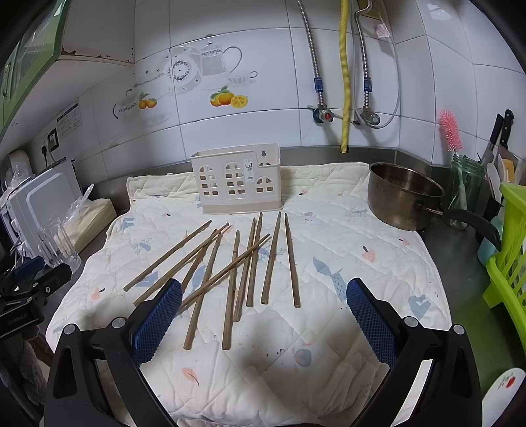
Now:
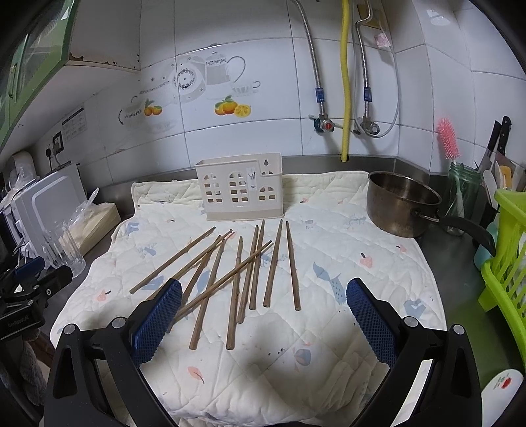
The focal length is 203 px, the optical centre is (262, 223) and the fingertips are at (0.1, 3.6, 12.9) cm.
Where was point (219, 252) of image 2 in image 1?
[215, 246]
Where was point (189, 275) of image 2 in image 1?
[184, 270]
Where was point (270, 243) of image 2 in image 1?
[267, 236]
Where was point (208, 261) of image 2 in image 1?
[204, 256]
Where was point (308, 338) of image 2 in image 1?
[309, 337]
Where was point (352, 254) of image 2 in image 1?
[353, 248]
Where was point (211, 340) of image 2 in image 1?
[206, 339]
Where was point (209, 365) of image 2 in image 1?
[205, 366]
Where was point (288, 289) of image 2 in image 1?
[287, 285]
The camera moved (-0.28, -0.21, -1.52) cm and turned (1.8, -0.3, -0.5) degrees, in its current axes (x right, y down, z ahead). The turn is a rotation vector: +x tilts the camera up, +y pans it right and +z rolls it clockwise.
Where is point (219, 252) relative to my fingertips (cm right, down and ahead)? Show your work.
In image 1: (215, 246)
Lens distortion: small
Corrected for the turn = (215, 246) rotated by (-1.8, 0.3, 0.5) degrees = (216, 252)
Shift in x = 216 - 219 = -3 px, too small to triangulate
Depth ≈ 37.2 cm
Right of the camera = (x - centre x) · depth / focal length = (219 - 262) · 37.2 / 203 = -7.9 cm
Down from the camera = (y - centre y) · depth / focal length = (252 - 223) · 37.2 / 203 = 5.3 cm
From the fingertips = (right, down, depth) - fingertips = (-7.9, 5.3, 37.2) - (0.1, 3.6, 12.9) = (-8.0, 1.7, 24.3) cm
Is that point where the fingertips would close? no
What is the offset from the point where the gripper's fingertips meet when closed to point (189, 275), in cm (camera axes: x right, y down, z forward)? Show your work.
In image 1: (184, 270)
Lens distortion: small
Corrected for the turn = (184, 270) rotated by (-1.8, 0.3, 0.5) degrees = (184, 276)
Shift in x = 184 - 189 = -5 px, too small to triangulate
Depth ≈ 32.9 cm
Right of the camera ≈ -12.7 cm
Down from the camera ≈ 9.1 cm
From the fingertips = (right, down, depth) - fingertips = (-12.7, 9.1, 32.9) - (0.1, 3.6, 12.9) = (-12.8, 5.5, 20.0) cm
Is that point where the fingertips would close? no
